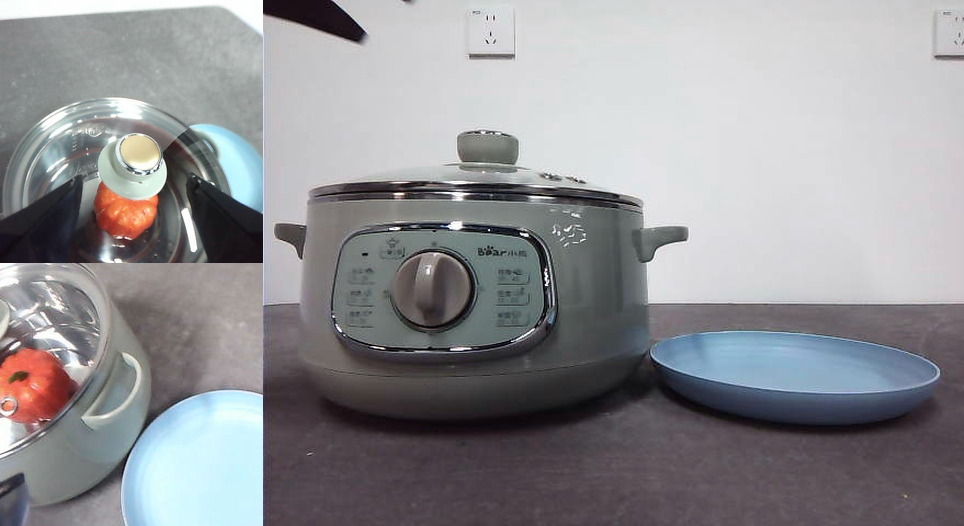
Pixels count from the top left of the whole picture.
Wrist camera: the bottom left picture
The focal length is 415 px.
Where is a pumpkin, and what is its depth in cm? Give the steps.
Position in the image: (28, 384)
Opposite edges: (2, 413), (59, 360)
Apparent size = sqrt((59 - 2)^2 + (413 - 360)^2) = 78 px
Real size ≈ 7.7 cm
Distance = focal length * real size / apparent size = 415 * 7.7 / 78 = 41.0 cm
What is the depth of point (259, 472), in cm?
40.4
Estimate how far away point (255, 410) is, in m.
0.425
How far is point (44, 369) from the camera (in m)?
0.414
